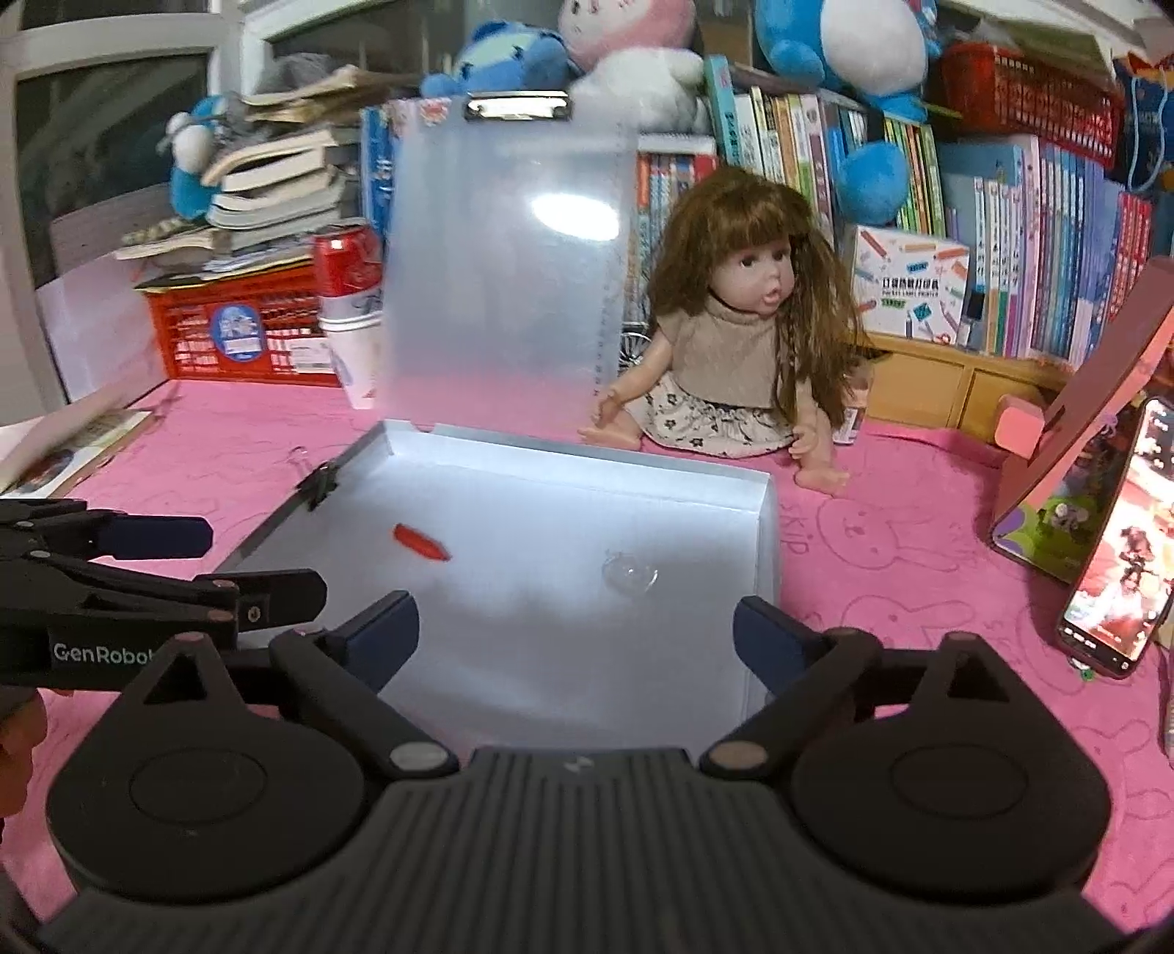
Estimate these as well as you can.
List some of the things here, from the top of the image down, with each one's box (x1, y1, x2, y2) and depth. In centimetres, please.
plush toy: [558, 0, 696, 71]; 44.1 cm
plush toy: [754, 0, 940, 225]; 34.9 cm
plush toy: [420, 20, 579, 98]; 44.0 cm
plush toy: [570, 48, 710, 134]; 42.8 cm
plush toy: [158, 96, 222, 221]; 45.2 cm
clear plastic object: [380, 98, 636, 443]; 46.2 cm
white shallow box: [224, 101, 779, 757]; 30.7 cm
book: [201, 125, 360, 187]; 42.5 cm
book: [220, 146, 360, 192]; 45.1 cm
doll: [579, 166, 860, 495]; 40.9 cm
red soda can: [313, 223, 382, 320]; 43.1 cm
book: [850, 226, 971, 346]; 41.5 cm
red plastic basket: [145, 264, 339, 387]; 57.3 cm
white paper cup: [319, 312, 382, 409]; 47.6 cm
red chili pepper: [393, 524, 451, 561]; 32.8 cm
clear plastic object: [602, 552, 659, 597]; 32.1 cm

